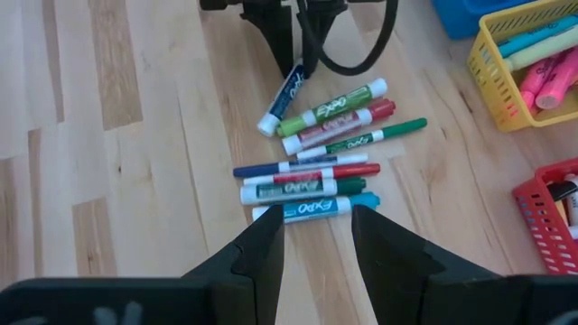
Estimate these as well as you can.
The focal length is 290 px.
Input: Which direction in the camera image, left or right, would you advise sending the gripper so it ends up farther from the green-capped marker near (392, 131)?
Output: Left.
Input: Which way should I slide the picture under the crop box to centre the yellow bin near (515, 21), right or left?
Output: Left.
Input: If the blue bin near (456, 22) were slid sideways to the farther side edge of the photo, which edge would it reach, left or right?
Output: Left.
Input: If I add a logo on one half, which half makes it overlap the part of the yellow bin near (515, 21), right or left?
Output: Right.
